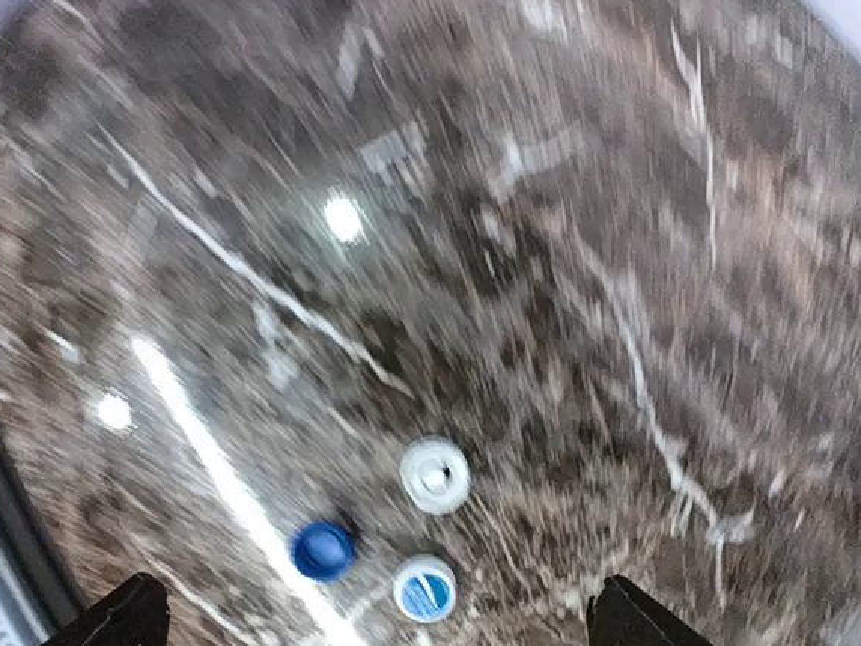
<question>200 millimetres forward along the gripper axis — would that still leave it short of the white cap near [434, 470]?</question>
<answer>Nope.</answer>
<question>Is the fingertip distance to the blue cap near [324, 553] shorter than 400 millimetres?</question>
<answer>Yep.</answer>
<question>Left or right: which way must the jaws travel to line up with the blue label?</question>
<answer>Right.</answer>
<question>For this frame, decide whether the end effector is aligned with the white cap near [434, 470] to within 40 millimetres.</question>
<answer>Nope.</answer>
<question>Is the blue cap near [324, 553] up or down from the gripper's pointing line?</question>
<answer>Down.</answer>
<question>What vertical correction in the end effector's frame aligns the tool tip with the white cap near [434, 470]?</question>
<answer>Down: 61 millimetres.</answer>
